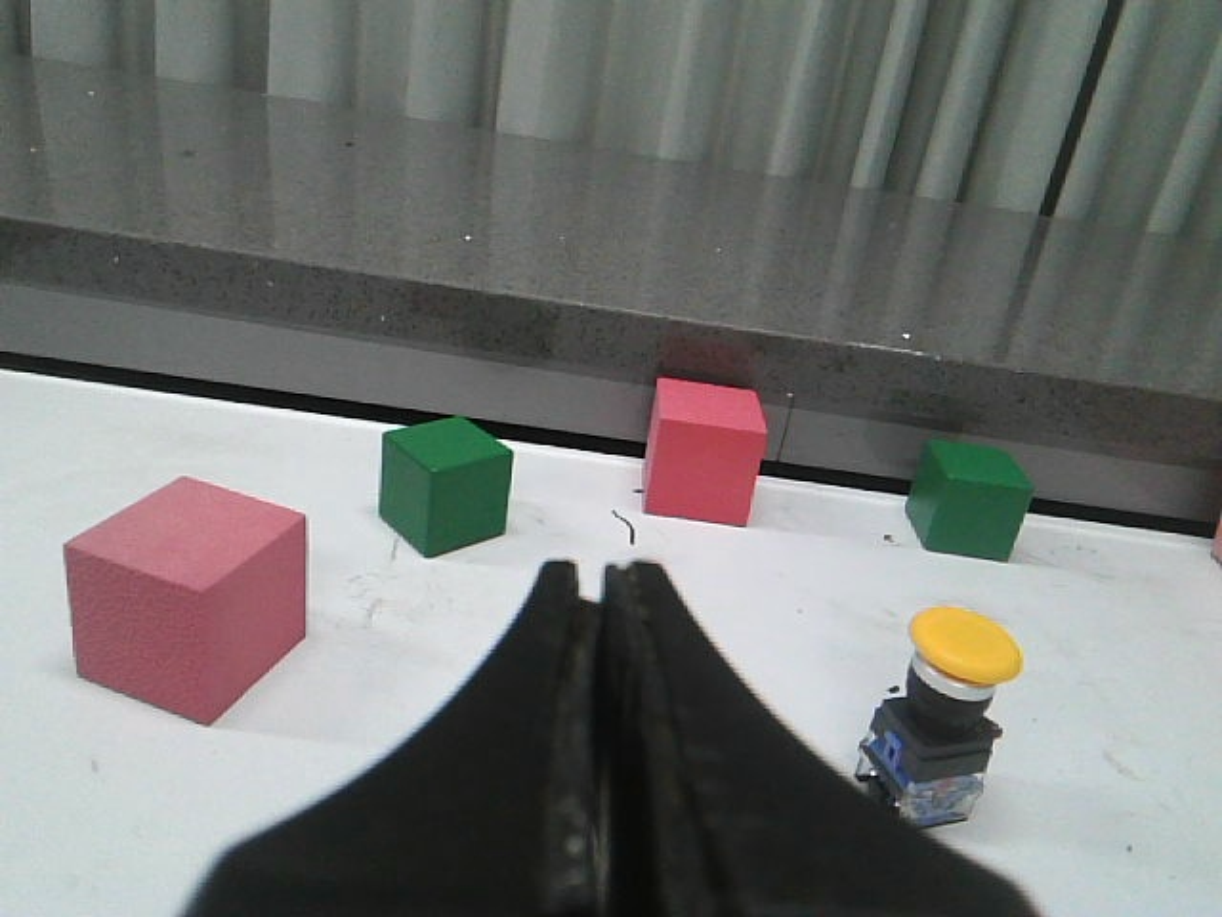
**in the image, relative to the pink cube located at (188, 581), is the green cube located at (447, 472) left or right?**
right

**Is the pink cube located at (188, 581) too wide to grasp if the fingers open to 50 mm? Yes or no?**
Yes

**Is the measured width of the green cube located at (447, 472) below 100 mm? Yes or no?**
Yes

